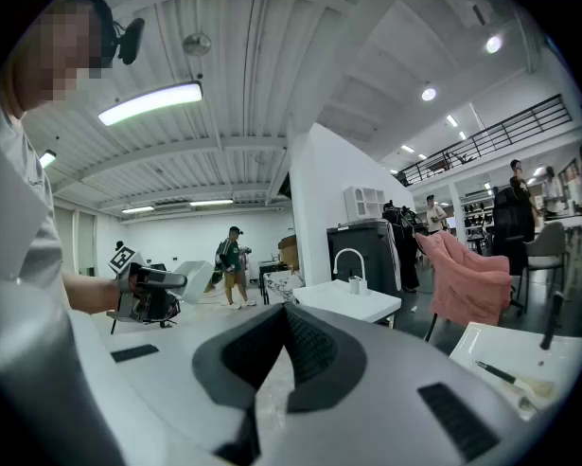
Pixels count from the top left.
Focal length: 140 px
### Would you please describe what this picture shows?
A fisheye view from a gripper shows a bright, white-walled indoor workspace with several people, tables, chairs and a white curved faucet, while a person on the left holds a gripper device.

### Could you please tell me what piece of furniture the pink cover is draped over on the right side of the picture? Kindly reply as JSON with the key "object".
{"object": "chair"}

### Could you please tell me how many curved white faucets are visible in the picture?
There is one curved white faucet.

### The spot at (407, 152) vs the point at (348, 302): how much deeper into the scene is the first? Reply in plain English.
Taking the point at (348, 302) as the reference, the spot at (407, 152) is farther away by 4.19 m.

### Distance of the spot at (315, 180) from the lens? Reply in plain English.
In this image, the depth of the spot at (315, 180) is roughly 1.67 m.

